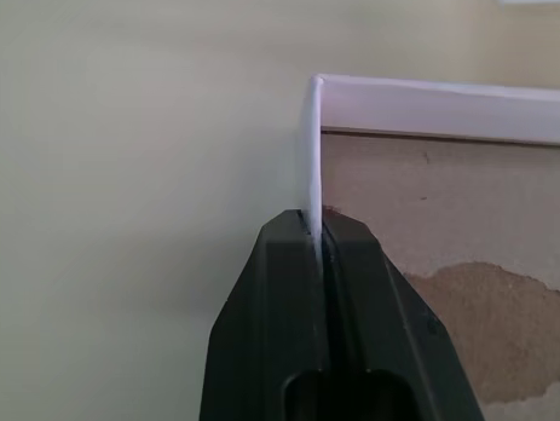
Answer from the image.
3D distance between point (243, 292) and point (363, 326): 18 mm
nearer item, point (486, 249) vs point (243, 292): point (243, 292)
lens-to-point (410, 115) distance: 106 mm
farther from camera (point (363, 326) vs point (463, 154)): point (463, 154)
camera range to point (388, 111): 105 mm
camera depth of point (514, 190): 113 mm
